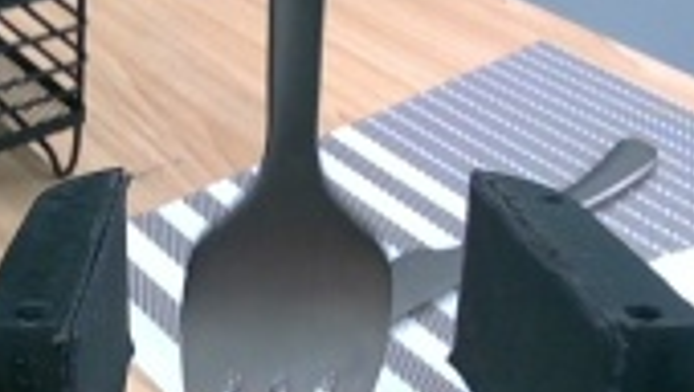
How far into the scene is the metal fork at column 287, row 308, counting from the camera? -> 95mm
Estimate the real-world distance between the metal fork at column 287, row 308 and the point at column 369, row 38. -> 363mm
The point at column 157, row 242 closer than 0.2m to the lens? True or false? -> False
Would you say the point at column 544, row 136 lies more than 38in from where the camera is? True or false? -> False
